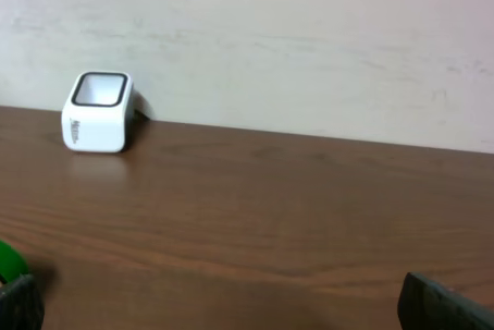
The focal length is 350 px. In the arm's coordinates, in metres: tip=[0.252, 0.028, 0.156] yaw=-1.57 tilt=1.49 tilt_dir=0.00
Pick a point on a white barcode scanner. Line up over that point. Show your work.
White barcode scanner: at (97, 110)
Where the gripper would land: below the image
Offset right in the image ≈ -0.164 m
Offset up in the image ≈ 0.399 m
Image right, in the arm's axes = (cos(yaw), sin(yaw)) = (cos(-1.57), sin(-1.57)) = (0.001, -1.000)
Image up, in the arm's axes = (-sin(yaw), cos(yaw)) = (1.000, 0.001)
Move = offset right × image right + offset up × image up = -0.164 × (0.001, -1.000) + 0.399 × (1.000, 0.001) = (0.399, 0.164) m
New position = tip + move = (0.252, 0.028) + (0.399, 0.164) = (0.651, 0.192) m
Distance to move = √(0.399² + 0.164²) = 0.431 m
Already lined up (within 0.02 m)? 0.431 ≥ 0.02, so no
